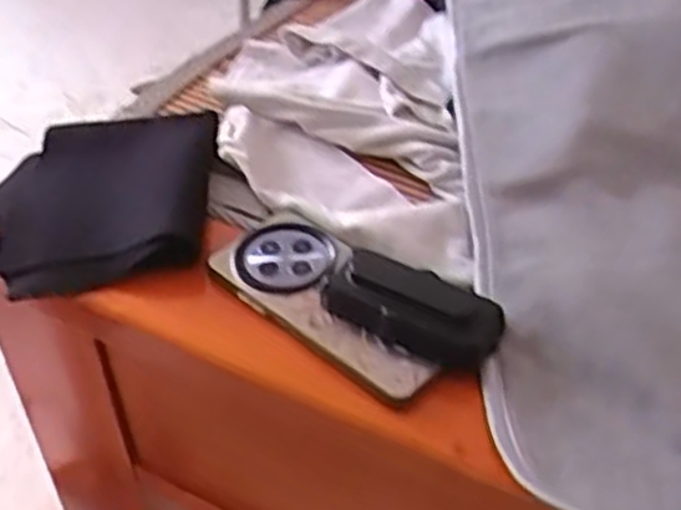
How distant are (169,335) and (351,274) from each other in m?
0.125

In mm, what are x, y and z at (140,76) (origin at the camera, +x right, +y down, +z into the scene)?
(-425, -380, 1852)

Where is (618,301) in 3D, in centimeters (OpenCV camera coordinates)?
(16.9, 2.8, 52.1)

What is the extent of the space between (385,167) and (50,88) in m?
1.313

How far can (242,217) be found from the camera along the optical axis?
63.0 cm

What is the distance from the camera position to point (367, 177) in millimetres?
655

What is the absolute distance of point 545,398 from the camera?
0.489m

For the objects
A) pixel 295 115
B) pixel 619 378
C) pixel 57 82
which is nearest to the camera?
pixel 619 378

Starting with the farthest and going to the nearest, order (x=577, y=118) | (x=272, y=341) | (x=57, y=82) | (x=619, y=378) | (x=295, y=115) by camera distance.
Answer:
(x=57, y=82), (x=295, y=115), (x=577, y=118), (x=272, y=341), (x=619, y=378)

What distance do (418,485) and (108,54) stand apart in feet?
5.289

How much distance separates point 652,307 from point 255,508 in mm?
338

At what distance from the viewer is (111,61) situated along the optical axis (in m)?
1.892

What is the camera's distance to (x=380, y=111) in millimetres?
696

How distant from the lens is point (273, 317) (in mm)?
543

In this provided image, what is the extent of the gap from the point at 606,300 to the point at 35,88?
5.103ft

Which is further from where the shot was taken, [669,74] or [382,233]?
[669,74]

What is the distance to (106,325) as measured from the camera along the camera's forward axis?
573mm

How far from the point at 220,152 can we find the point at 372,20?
0.328 metres

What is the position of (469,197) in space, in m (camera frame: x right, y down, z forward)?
(0.091, -0.041, 0.605)

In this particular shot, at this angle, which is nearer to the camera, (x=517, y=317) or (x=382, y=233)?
(x=517, y=317)

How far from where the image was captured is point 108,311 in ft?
1.855

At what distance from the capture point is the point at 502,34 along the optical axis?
0.715m

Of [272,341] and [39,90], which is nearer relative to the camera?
[272,341]
